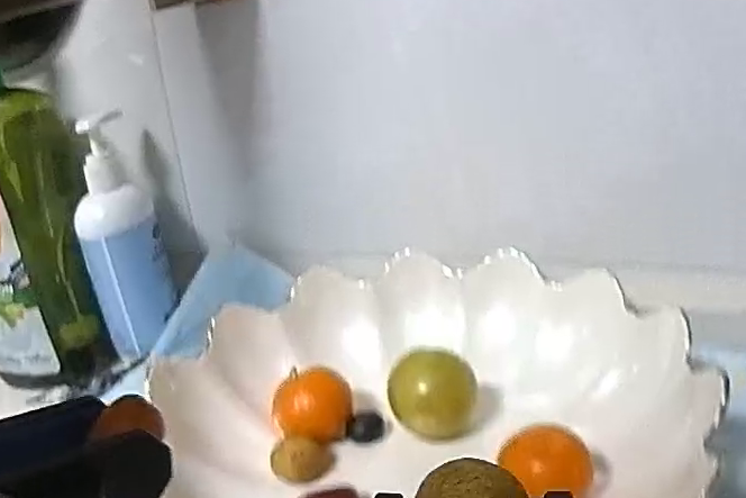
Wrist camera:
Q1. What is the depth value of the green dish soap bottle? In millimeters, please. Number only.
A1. 378

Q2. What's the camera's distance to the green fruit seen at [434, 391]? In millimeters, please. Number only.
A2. 357

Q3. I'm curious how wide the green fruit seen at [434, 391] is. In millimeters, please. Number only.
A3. 47

